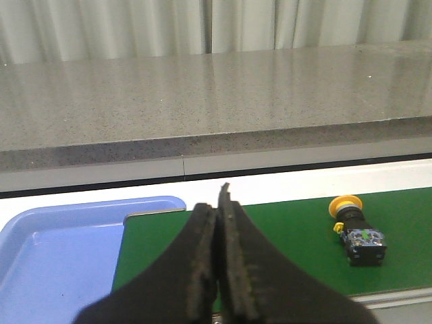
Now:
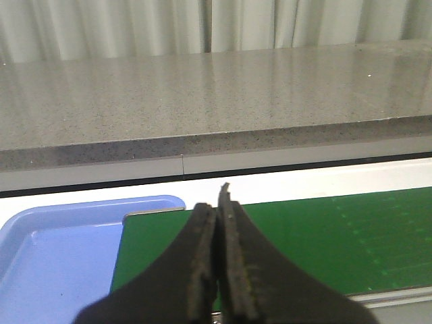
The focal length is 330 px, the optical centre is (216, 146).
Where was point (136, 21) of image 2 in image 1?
[137, 22]
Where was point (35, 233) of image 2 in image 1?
[36, 233]
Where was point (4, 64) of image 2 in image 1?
[5, 65]
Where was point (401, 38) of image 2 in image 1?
[401, 39]
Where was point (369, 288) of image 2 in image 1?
[369, 289]
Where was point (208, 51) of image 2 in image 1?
[209, 52]
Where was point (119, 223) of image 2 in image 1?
[120, 223]
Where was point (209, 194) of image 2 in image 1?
[210, 195]
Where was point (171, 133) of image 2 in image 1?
[171, 134]
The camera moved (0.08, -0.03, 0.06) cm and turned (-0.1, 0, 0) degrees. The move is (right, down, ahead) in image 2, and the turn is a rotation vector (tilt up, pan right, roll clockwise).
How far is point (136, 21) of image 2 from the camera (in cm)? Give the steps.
Same point in image 1: (137, 22)
Lens distortion: small
With the camera's turn undone = (137, 22) rotated by (0.1, 0, 0) degrees = (137, 21)
Shift in x = 137 - 136 = 1 px, too small to triangulate
Depth by eye ~ 110.0 cm
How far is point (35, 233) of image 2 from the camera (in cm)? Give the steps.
Same point in image 1: (36, 233)
Lens distortion: small
With the camera's turn undone = (36, 233) rotated by (0.1, 0, 0) degrees = (36, 232)
Shift in x = 36 - 35 = 1 px, too small to triangulate
Depth by eye ~ 50.2 cm
